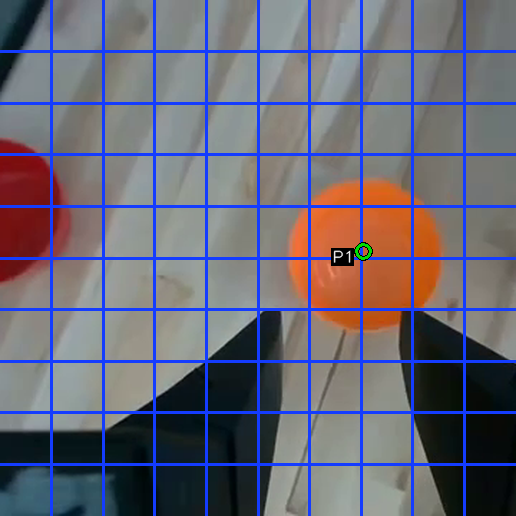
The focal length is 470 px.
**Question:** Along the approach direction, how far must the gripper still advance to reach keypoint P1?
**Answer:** 28.7 centimeters

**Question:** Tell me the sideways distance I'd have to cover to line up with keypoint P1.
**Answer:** right by 3.8 centimeters

